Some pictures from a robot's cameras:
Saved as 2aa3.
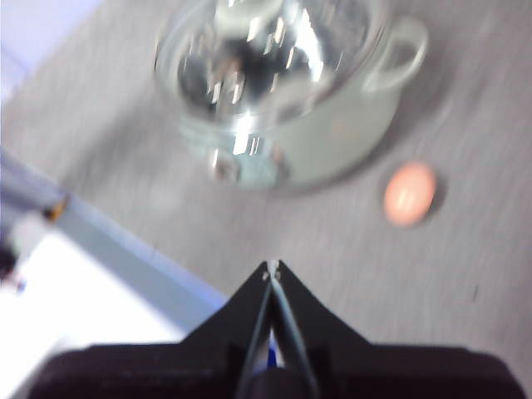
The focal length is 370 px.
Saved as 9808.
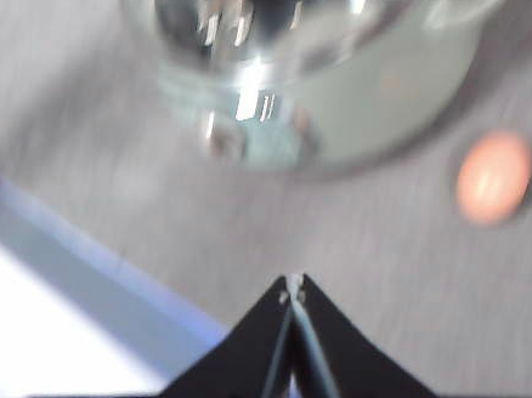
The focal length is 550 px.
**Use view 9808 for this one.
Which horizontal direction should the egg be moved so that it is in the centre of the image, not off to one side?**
left

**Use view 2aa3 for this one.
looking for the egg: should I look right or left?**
right

